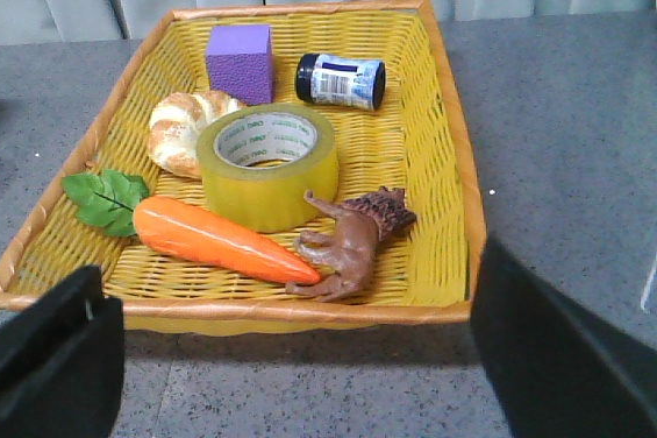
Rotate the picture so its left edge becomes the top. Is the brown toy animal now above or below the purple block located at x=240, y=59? Below
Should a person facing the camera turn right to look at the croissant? Yes
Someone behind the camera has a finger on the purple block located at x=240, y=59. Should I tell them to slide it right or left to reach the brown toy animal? Right
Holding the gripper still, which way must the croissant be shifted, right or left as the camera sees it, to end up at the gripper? Right
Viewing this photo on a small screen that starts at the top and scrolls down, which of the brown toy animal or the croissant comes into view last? The brown toy animal
